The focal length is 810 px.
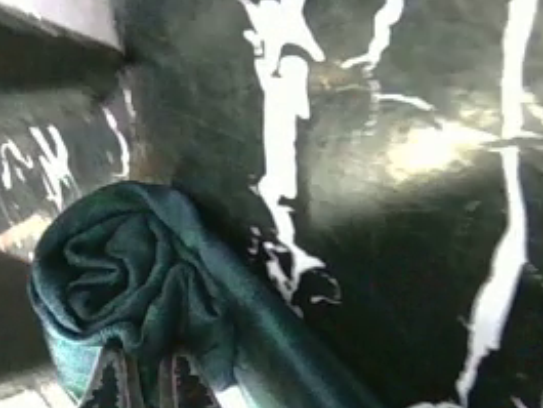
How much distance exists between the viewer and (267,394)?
5.27 inches

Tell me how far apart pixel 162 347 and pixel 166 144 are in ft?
0.12

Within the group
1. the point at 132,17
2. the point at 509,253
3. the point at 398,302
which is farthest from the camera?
the point at 132,17

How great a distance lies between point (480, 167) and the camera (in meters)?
0.08

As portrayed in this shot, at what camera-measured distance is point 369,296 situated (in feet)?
0.36

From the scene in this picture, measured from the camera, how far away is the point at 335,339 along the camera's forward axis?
4.89 inches

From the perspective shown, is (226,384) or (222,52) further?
(226,384)

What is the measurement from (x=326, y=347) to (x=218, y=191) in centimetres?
3.1

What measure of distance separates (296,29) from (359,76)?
0.033ft

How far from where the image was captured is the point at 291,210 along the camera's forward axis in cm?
11.6

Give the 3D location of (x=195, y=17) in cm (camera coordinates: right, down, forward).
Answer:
(-1.1, -2.5, 11.1)

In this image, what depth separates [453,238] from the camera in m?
0.09

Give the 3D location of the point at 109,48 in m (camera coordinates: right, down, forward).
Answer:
(-0.027, -0.026, 0.133)

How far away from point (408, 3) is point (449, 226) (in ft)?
0.08

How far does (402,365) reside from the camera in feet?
0.37

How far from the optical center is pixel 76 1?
14.1 centimetres

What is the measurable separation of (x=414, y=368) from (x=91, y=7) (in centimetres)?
8.0

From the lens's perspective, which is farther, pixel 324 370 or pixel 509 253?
pixel 324 370

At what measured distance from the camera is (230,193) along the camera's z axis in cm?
12.9

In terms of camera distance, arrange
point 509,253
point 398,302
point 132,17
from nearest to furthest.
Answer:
point 509,253 < point 398,302 < point 132,17

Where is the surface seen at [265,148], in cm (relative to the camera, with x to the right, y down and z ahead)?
(-0.1, -0.8, 11.3)
